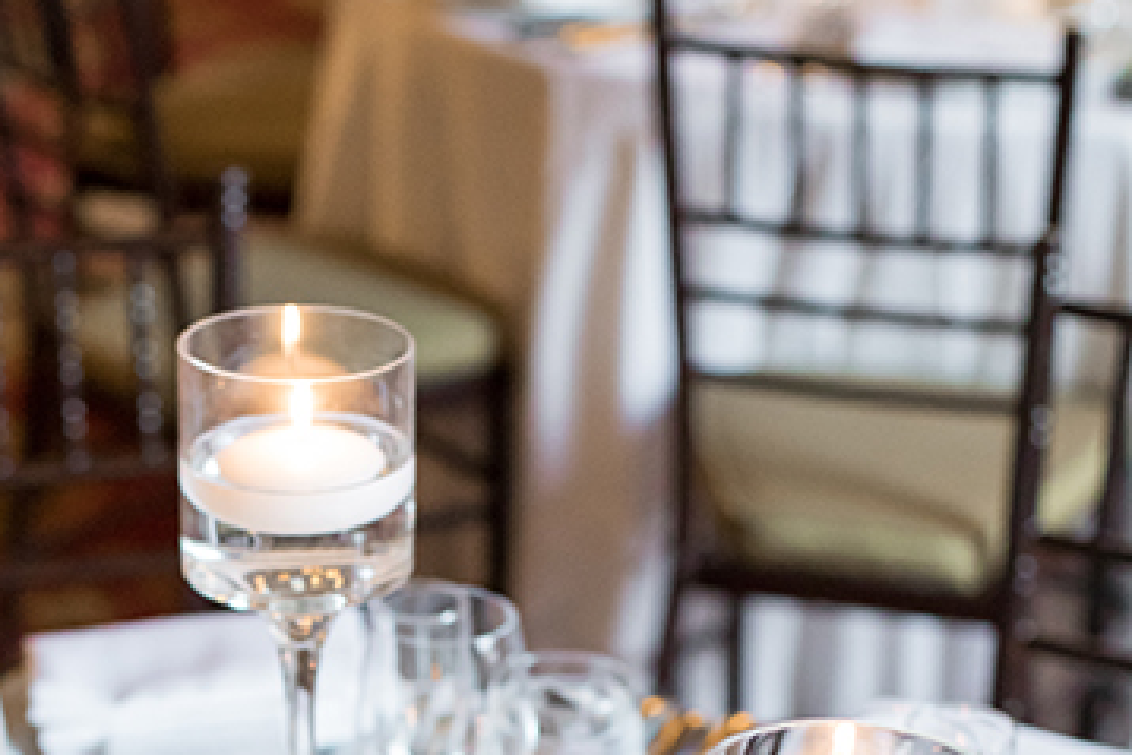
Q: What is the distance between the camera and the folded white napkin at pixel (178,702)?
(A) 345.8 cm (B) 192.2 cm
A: (B)
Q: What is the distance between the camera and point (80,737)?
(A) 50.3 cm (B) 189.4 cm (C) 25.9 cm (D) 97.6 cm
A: (B)
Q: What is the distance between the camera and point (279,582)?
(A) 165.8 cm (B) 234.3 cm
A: (A)
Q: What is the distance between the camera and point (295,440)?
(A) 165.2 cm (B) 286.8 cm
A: (A)
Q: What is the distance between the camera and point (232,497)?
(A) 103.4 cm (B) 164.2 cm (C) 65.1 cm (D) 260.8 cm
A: (B)
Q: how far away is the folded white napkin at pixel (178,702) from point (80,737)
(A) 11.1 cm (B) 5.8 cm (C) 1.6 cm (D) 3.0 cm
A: (B)
